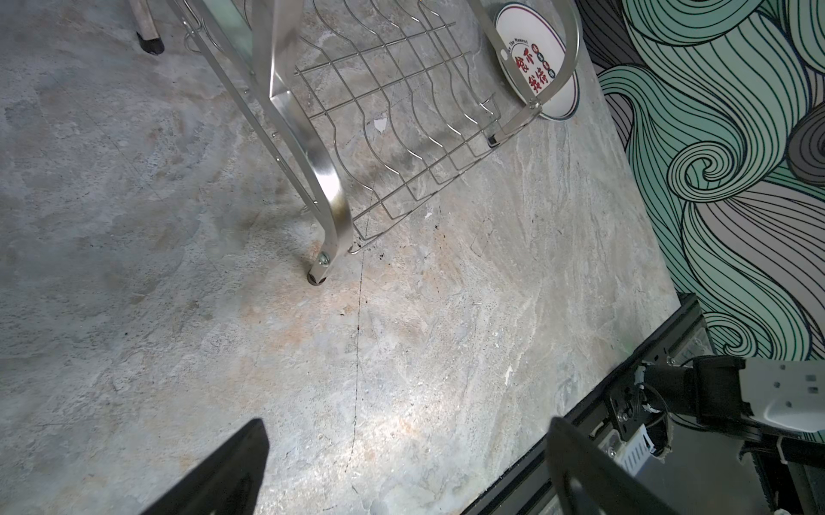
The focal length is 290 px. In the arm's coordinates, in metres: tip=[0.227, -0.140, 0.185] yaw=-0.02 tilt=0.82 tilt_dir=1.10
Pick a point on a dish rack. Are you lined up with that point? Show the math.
Dish rack: pixel (359, 101)
Where the gripper would land if it went straight down: (315, 378)
Offset right in the picture ≈ 0.026 m
Offset up in the picture ≈ 0.277 m
Picture right, in the arm's axes = (cos(yaw), sin(yaw)) = (cos(-0.02), sin(-0.02)) = (1.000, -0.020)
Picture up, in the arm's axes = (-sin(yaw), cos(yaw)) = (0.020, 1.000)
Move = offset right × picture right + offset up × picture up = 0.026 × (1.000, -0.020) + 0.277 × (0.020, 1.000) = (0.032, 0.276) m
Target = tip + move = (0.227, -0.140) + (0.032, 0.276) = (0.259, 0.136) m
Length of the move = √(0.032² + 0.276²) = 0.278 m
Lined up (within 0.02 m)? 0.278 ≥ 0.02, so no
